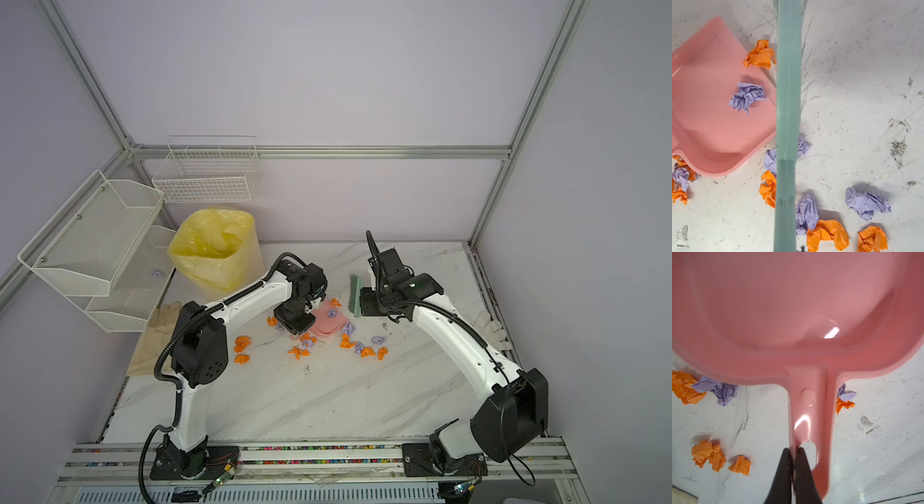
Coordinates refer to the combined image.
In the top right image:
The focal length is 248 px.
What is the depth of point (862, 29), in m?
0.282
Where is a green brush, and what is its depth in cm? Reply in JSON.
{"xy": [789, 83], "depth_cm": 9.5}
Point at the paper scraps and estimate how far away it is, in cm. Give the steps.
Position in the image: (867, 203)
Edge pixels: (845, 199), (889, 212)
Apparent span = √((889 - 845)² + (212 - 199)²) = 46 px
Real span ≈ 4.6 cm
Distance = focal length × real span / apparent span = 248 × 4.6 / 46 = 24.8 cm
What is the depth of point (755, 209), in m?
0.301
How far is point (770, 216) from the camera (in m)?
0.295
